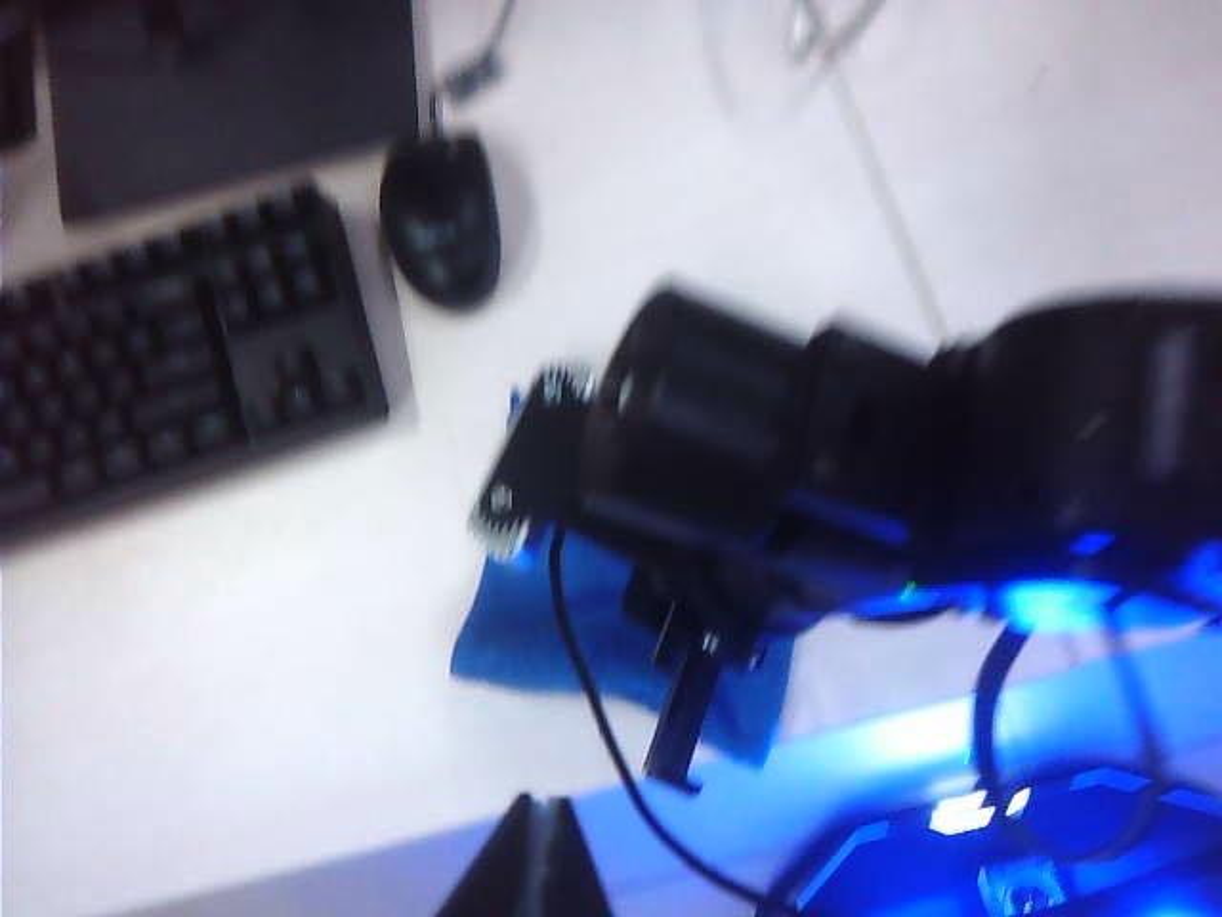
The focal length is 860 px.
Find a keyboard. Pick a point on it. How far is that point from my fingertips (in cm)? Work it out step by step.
Where the fingertips would meet: pixel (542, 808), depth: about 9.5 cm
Keyboard: pixel (174, 365), depth: about 44.4 cm
Ahead = object depth - fingertip depth = 44.4 - 9.5 = 34.9 cm
Right of the fingertips: about -22.1 cm
Down from the fingertips: about -8.6 cm
Straight-line distance = sqrt(ahead^2 + right^2 + down^2) = sqrt(34.9^2 + (-22.1)^2 + (-8.6)^2) = 42.2 cm
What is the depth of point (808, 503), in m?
0.19
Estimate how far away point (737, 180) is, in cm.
47.0
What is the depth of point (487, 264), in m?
0.45
